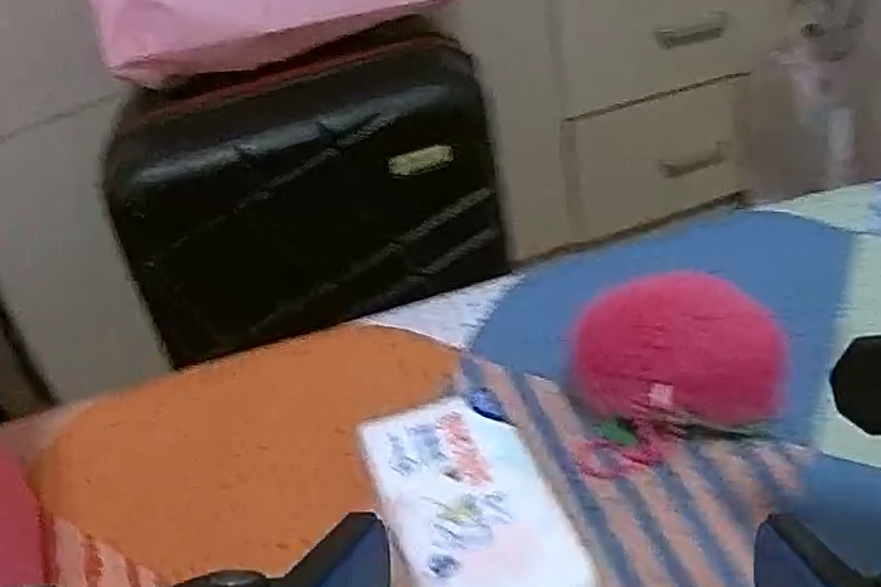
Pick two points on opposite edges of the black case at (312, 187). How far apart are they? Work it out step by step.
Actual size ≈ 33.6 cm
Endpoints: (119, 242), (490, 138)
Size in the image = √((490 - 119)² + (242 - 138)²) = 385 px
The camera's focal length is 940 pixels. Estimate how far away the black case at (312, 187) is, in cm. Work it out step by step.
Distance from the camera = focal length · actual size / size in the image = 940 · 33.6 / 385 = 82.0 cm
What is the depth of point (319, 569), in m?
0.12
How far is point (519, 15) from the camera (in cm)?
101.1
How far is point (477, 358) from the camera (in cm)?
31.9
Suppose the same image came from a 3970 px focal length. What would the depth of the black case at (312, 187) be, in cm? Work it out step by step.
Distance from the camera = focal length · actual size / size in the image = 3970 · 33.6 / 385 = 346.5 cm
